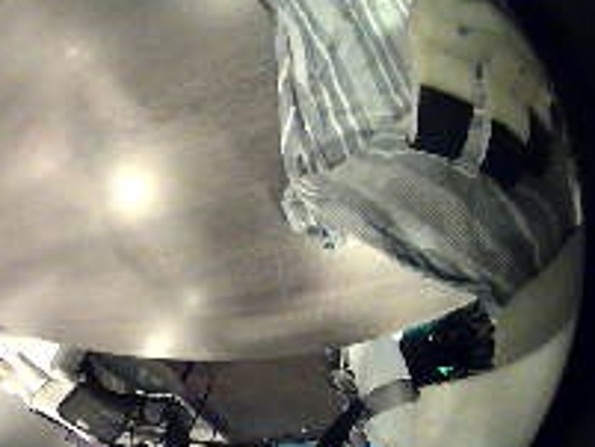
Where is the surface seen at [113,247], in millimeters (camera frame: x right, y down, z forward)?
(-181, 23, 169)

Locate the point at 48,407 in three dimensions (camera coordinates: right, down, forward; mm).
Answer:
(-1648, 1473, 569)

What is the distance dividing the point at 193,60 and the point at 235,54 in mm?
30

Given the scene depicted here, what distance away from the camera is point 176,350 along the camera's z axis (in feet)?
0.836

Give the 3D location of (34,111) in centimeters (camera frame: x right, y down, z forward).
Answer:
(-22.0, -12.0, 9.1)

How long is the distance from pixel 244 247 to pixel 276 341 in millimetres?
149

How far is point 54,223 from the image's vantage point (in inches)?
5.49

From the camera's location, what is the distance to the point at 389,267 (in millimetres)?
244

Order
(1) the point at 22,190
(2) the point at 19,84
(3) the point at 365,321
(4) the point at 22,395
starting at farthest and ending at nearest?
(4) the point at 22,395, (3) the point at 365,321, (1) the point at 22,190, (2) the point at 19,84

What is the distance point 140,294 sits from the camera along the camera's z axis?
201 mm

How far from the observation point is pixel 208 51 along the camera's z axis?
12.8cm

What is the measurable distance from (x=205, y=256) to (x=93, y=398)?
4.259ft

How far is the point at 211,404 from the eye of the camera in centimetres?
185.9

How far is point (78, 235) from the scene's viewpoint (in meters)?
0.153

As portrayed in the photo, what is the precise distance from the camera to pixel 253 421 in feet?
7.176

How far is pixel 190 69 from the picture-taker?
5.10 inches

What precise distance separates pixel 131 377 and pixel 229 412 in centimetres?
174.1

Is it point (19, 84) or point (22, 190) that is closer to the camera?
point (19, 84)

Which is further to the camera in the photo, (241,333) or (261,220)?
(241,333)

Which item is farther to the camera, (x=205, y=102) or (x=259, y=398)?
(x=259, y=398)

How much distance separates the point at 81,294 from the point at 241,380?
1.960 m

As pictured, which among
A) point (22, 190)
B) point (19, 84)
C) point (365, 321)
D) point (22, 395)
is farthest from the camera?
point (22, 395)

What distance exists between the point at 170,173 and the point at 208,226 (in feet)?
0.189
